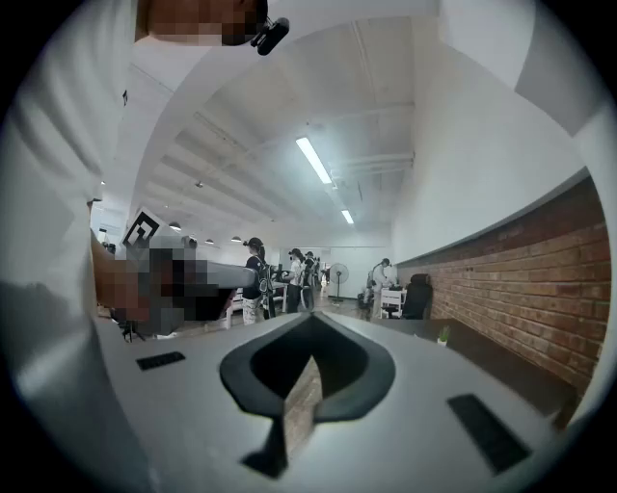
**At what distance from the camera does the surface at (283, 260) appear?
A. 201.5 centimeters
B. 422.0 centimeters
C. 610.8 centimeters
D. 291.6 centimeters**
C.

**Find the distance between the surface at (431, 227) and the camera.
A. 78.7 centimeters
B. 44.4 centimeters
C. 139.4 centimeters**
C.

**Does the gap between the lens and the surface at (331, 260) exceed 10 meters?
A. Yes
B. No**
B.

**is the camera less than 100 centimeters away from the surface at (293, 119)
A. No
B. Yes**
A.

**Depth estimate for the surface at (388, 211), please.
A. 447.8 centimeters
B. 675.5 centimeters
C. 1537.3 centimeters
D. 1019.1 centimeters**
A.

